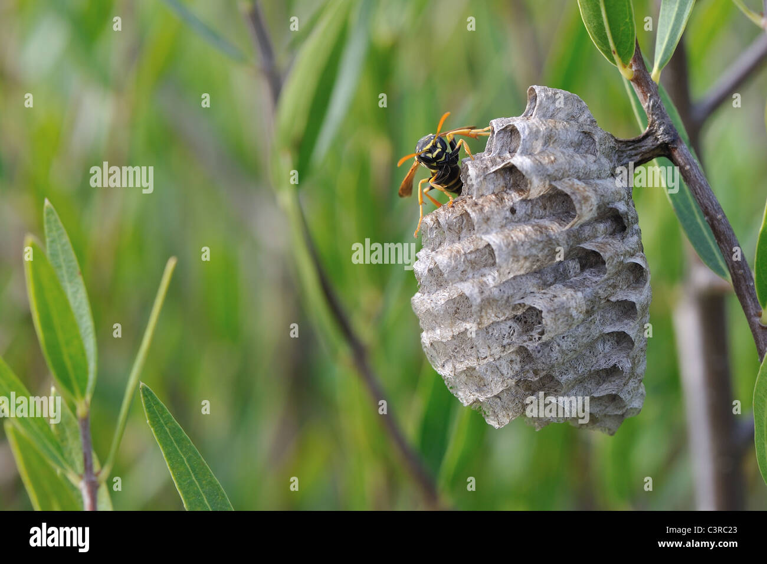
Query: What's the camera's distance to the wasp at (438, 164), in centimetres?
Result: 8.5cm or so.
